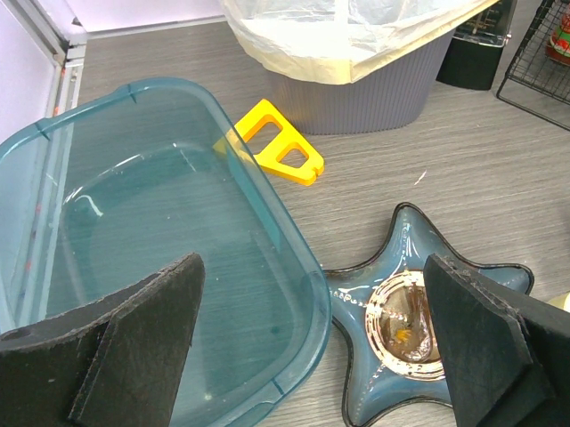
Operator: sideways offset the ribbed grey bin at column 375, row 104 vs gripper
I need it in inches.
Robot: Around 2.4 inches right.
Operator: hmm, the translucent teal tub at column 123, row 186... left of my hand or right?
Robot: I'd say left.
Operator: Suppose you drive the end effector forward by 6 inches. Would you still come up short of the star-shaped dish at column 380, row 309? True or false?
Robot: false
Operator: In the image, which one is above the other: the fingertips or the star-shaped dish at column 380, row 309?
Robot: The fingertips appear above the star-shaped dish at column 380, row 309 in the image.
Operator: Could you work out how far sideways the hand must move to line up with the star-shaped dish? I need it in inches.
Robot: From here, 2.2 inches right.
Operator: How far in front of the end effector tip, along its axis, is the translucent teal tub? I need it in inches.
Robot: 9.5 inches ahead.
